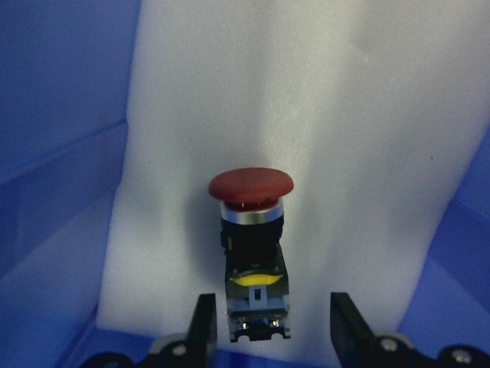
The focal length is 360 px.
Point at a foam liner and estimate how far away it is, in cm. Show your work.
Position in the image: (360, 97)
Endpoints: (128, 144), (454, 190)
Size in the image = √((454 - 128)² + (190 - 144)²) = 329 px
Actual size ≈ 17.0 cm
Distance = focal length × actual size / size in the image = 360 × 17.0 / 329 = 18.6 cm
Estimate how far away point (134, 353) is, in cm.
20.2
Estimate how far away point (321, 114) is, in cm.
17.5
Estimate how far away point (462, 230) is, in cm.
17.6
